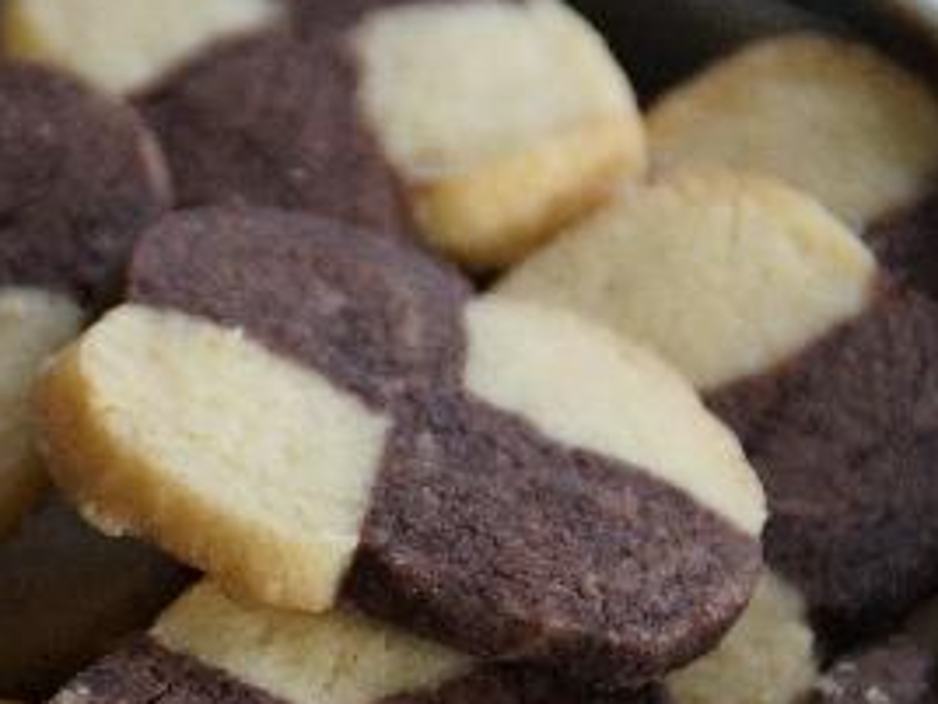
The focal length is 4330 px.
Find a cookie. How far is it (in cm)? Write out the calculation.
Position in the image: (404, 450)
Opposite edges: (75, 344), (754, 569)
Size in pixels = sqrt((754 - 75)^2 + (569 - 344)^2) = 715 px
Physical size: about 4.9 cm
Distance from the camera = focal length * physical size / size in pixels = 4330 * 4.9 / 715 = 29.7 cm
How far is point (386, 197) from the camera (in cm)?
32.5
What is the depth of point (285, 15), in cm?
33.7
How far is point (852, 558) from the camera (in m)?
0.31
